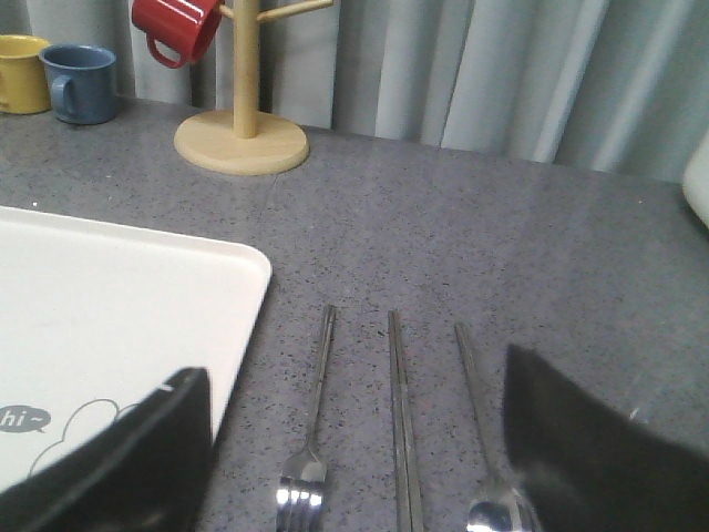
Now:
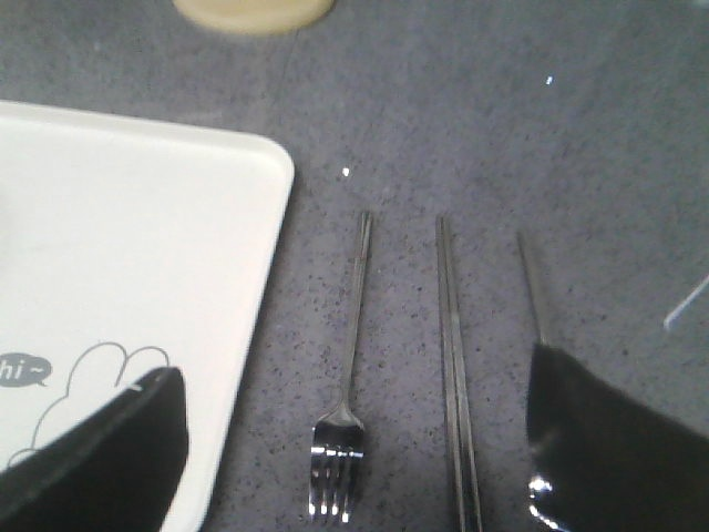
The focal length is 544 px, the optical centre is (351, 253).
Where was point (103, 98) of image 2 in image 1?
[113, 213]
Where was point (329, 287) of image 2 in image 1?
[298, 362]
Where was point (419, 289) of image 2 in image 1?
[374, 366]
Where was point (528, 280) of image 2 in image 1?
[464, 361]
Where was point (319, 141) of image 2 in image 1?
[292, 252]
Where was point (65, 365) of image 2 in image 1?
[63, 416]
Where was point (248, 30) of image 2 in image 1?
[237, 172]
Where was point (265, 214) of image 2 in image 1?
[245, 304]
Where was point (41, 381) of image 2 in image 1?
[40, 428]
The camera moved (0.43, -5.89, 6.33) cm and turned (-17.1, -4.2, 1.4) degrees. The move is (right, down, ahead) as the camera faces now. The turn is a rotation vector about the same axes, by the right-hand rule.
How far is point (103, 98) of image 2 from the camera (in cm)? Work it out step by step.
In image 1: (113, 213)
Lens distortion: small
With the camera's turn undone = (113, 213) rotated by (17.1, 4.2, -1.4) degrees = (142, 51)
Shift in y = 51 - 98 = -47 px
Pixels from centre = 51 - 253 = -202 px
Depth = (focal length × move down - pixels from centre × move ahead) / shift = (544 × (-5.89) - (-202) × 6.33) / (-47) = (-3204.16 - (-1278.66)) / (-47) = -1925.5 / (-47) = 41.0 cm
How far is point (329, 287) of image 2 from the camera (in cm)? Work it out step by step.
In image 1: (298, 362)
Lens distortion: small
With the camera's turn undone = (298, 362) rotated by (17.1, 4.2, -1.4) degrees = (339, 199)
Shift in y = 199 - 287 = -88 px
Pixels from centre = 199 - 253 = -54 px
Depth = (focal length × move down - pixels from centre × move ahead) / shift = (544 × (-5.89) - (-54) × 6.33) / (-88) = (-3204.16 - (-341.82)) / (-88) = -2862.34 / (-88) = 32.5 cm
